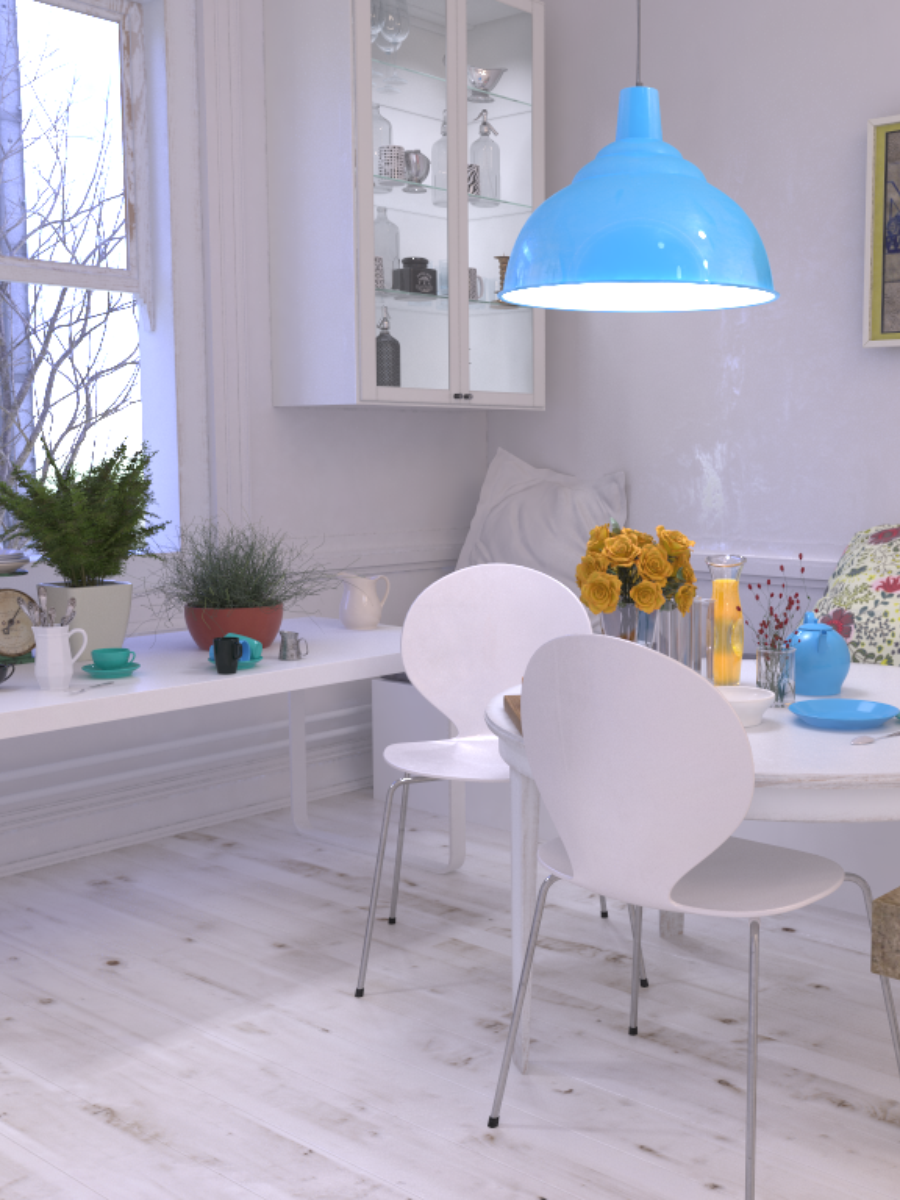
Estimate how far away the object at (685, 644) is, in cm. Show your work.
Edges: (708, 599), (709, 680)
Actual size: about 16.2 cm
Size in pixels = sqrt((709 - 708)^2 + (680 - 599)^2) = 81 px
Focal length: about 1390 px
Depth = focal length * actual size / size in pixels = 1390 * 16.2 / 81 = 278.0 cm
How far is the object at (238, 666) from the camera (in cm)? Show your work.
Edges: (207, 663), (261, 660)
Actual size: about 12.1 cm
Size in pixels = sqrt((261 - 207)^2 + (663 - 660)^2) = 54 px
Depth = focal length * actual size / size in pixels = 1390 * 12.1 / 54 = 311.5 cm
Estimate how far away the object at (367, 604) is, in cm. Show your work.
Edges: (353, 573), (353, 630)
Actual size: about 15.4 cm
Size in pixels = 630 - 573 = 57 px
Depth = focal length * actual size / size in pixels = 1390 * 15.4 / 57 = 375.5 cm
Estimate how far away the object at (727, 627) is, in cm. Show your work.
Edges: (725, 554), (724, 685)
Actual size: about 26.6 cm
Size in pixels = sqrt((725 - 724)^2 + (685 - 554)^2) = 131 px
Depth = focal length * actual size / size in pixels = 1390 * 26.6 / 131 = 282.2 cm
